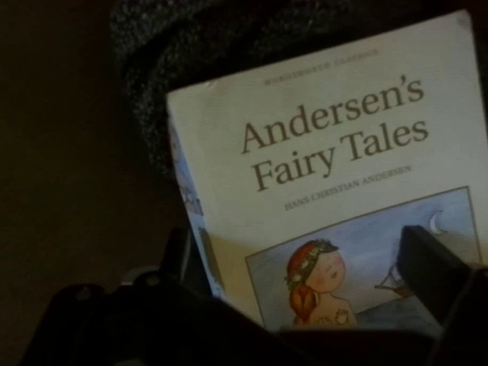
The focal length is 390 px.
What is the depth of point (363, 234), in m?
0.17
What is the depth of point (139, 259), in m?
0.17
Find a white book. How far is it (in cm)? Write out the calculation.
Location: (339, 129)
Endpoints: (311, 53), (384, 318)
Size in pixels = √((384 − 311)² + (318 − 53)²) = 275 px
Actual size ≈ 12.2 cm
Distance = focal length × actual size / size in pixels = 390 × 12.2 / 275 = 17.3 cm
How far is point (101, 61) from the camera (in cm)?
17.2
